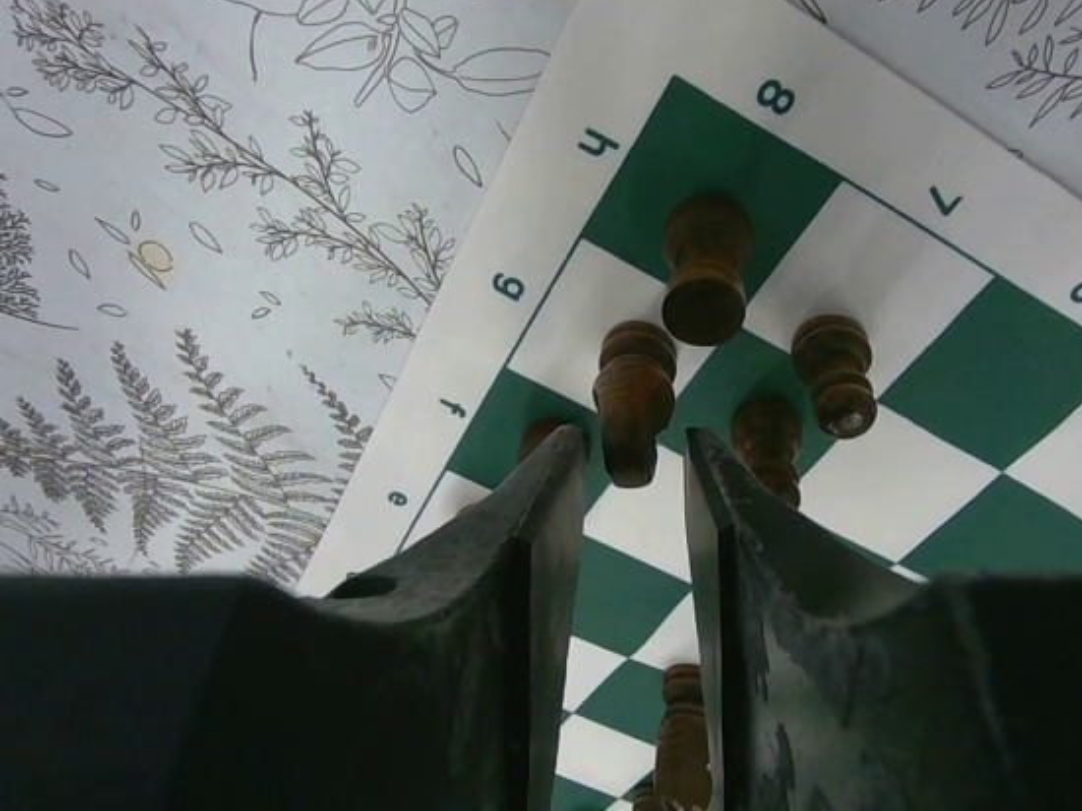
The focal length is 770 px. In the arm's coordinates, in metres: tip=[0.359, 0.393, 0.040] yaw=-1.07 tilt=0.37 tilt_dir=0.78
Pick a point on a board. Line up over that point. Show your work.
Board: pixel (1069, 422)
Where the gripper would land: (628, 447)
Offset right in the picture ~ 0.094 m
Offset up in the picture ~ -0.007 m, after correcting for the viewing angle (in raw pixels, the point is above the landing spot)
Picture right, in the arm's axes = (cos(yaw), sin(yaw)) = (cos(-1.07), sin(-1.07)) = (0.480, -0.877)
Picture up, in the arm's axes = (-sin(yaw), cos(yaw)) = (0.877, 0.480)
Move = offset right * picture right + offset up * picture up = 0.094 * (0.480, -0.877) + (-0.007) * (0.877, 0.480) = (0.039, -0.086) m
New position = tip + move = (0.359, 0.393) + (0.039, -0.086) = (0.398, 0.307) m
Distance to move = sqrt(0.039**2 + (-0.086)**2) = 0.094 m
Lined up before the move (within 0.02 m)? 0.094 >= 0.02, so no
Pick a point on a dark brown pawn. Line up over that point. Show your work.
Dark brown pawn: pixel (711, 229)
Where the gripper would land: (628, 447)
Offset right in the picture ~ 0.014 m
Offset up in the picture ~ 0.040 m
Picture right, in the arm's axes = (cos(yaw), sin(yaw)) = (cos(-1.07), sin(-1.07)) = (0.480, -0.877)
Picture up, in the arm's axes = (-sin(yaw), cos(yaw)) = (0.877, 0.480)
Move = offset right * picture right + offset up * picture up = 0.014 * (0.480, -0.877) + 0.040 * (0.877, 0.480) = (0.042, 0.007) m
New position = tip + move = (0.359, 0.393) + (0.042, 0.007) = (0.401, 0.400) m
Distance to move = sqrt(0.042**2 + 0.007**2) = 0.043 m
Lined up before the move (within 0.02 m)? 0.043 >= 0.02, so no
